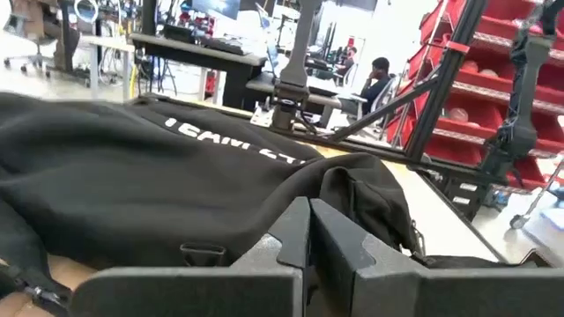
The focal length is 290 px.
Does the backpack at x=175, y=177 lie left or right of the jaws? left
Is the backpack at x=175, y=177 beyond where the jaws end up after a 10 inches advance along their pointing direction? no
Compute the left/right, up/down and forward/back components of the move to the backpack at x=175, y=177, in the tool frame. left by 4.8 inches, down by 2.4 inches, forward by 6.8 inches
